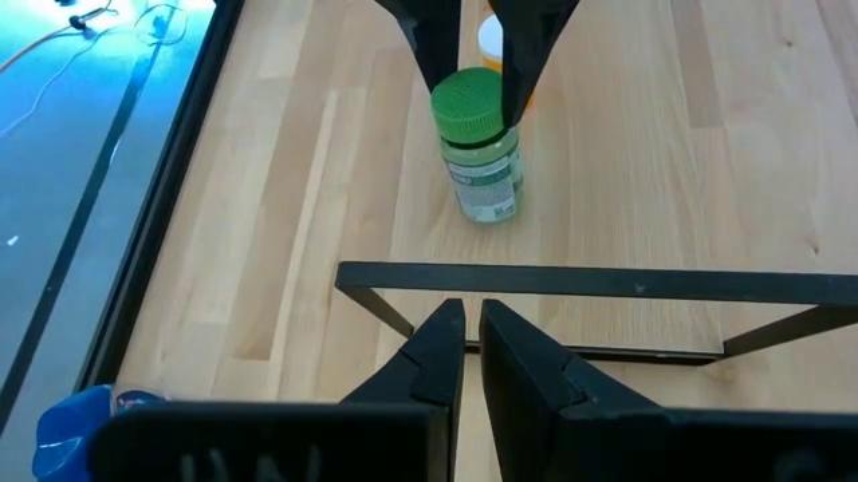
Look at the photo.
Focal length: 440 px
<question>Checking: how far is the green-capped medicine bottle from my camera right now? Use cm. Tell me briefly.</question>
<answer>Roughly 25 centimeters from the viewpoint.</answer>
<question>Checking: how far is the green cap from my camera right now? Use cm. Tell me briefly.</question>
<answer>Roughly 24 centimeters from the viewpoint.</answer>
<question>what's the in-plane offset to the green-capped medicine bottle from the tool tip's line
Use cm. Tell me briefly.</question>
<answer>Approximately 2 centimeters to the right and 2 centimeters up.</answer>
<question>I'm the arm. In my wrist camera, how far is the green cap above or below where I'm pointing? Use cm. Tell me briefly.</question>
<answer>A correction of 5 centimeters up.</answer>
